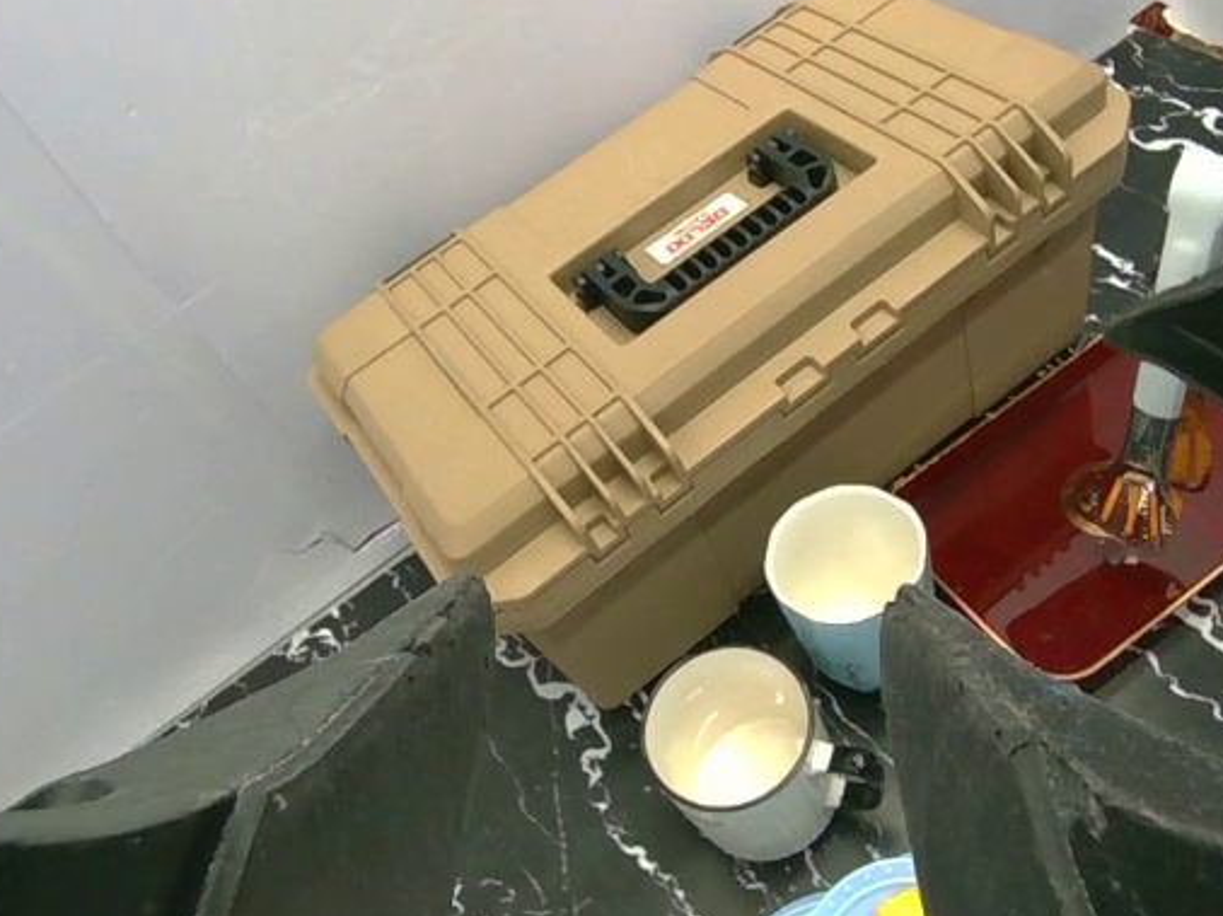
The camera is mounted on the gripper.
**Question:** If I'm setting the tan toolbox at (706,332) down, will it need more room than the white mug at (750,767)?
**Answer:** Yes.

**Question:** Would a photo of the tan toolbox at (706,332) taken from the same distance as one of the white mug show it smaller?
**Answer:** No.

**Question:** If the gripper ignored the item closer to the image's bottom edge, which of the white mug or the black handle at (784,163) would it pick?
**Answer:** The black handle.

